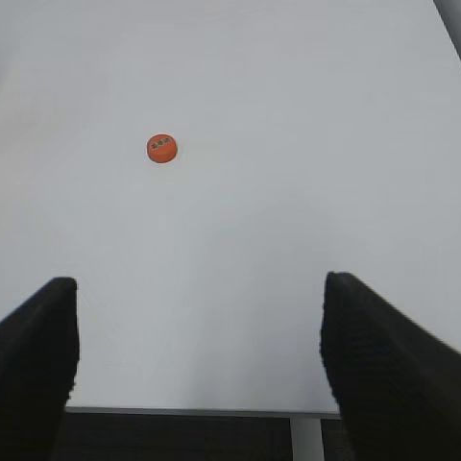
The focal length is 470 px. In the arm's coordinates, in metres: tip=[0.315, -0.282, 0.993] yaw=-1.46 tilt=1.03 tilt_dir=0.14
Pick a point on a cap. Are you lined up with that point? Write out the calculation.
Cap: at (161, 148)
Where the gripper would land if it went straight down: (213, 451)
Error right in the image ≈ -0.042 m
Error up in the image ≈ 0.262 m
Image right, in the arm's axes = (cos(yaw), sin(yaw)) = (cos(-1.46), sin(-1.46)) = (0.111, -0.994)
Image up, in the arm's axes = (-sin(yaw), cos(yaw)) = (0.994, 0.111)
Move = error right × image right + error up × image up = -0.042 × (0.111, -0.994) + 0.262 × (0.994, 0.111) = (0.256, 0.071) m
Goal = tip + move = (0.315, -0.282) + (0.256, 0.071) = (0.571, -0.211) m
Distance to move = √(0.256² + 0.071²) = 0.266 m
Lined up (within 0.02 m)? 0.266 ≥ 0.02, so no
